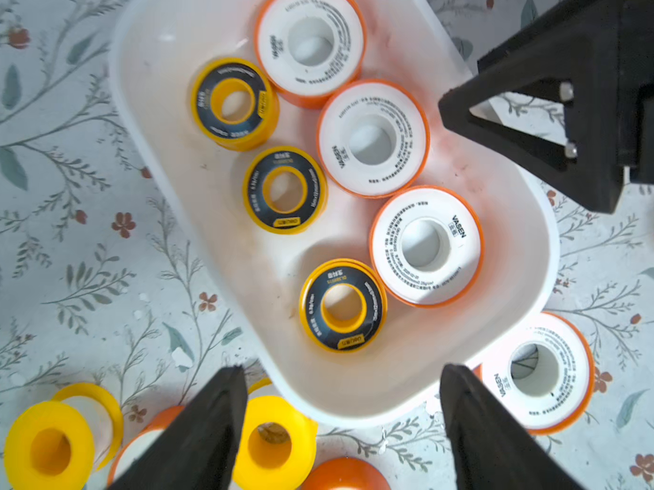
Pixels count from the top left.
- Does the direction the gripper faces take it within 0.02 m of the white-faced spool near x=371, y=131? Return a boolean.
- False
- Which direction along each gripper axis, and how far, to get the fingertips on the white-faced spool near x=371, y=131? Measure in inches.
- It's 0.5 in right, 1.3 in up and 5.7 in forward.
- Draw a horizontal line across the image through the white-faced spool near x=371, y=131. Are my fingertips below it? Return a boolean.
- True.
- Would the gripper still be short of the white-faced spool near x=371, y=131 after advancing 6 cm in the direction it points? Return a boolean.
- True
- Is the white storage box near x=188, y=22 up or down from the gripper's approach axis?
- The gripper should go up.
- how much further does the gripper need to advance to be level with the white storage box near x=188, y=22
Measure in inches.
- 6.2 in more.
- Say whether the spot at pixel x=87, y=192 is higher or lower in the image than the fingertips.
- The spot at pixel x=87, y=192 is higher in the image.
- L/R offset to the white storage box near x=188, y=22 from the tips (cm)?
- Close to 9.8 cm left.
